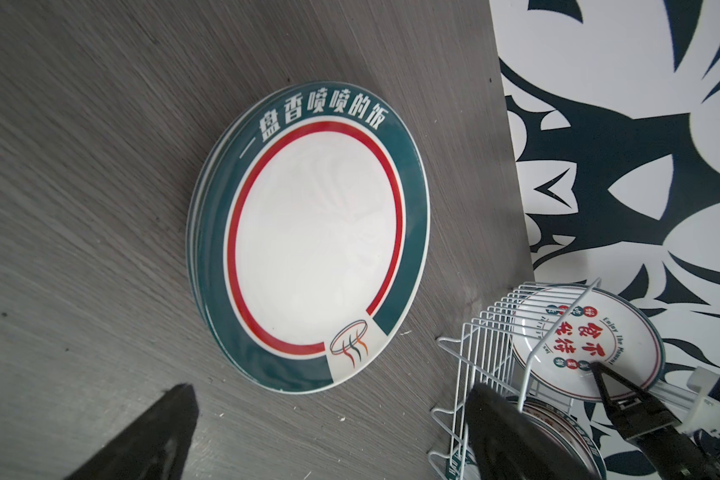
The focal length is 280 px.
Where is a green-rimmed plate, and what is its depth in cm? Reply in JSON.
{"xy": [307, 240], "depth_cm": 20.0}
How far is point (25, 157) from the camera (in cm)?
12.6
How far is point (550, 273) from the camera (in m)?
0.645
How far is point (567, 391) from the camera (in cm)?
50.4
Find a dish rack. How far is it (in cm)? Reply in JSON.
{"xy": [481, 350], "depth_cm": 49.9}
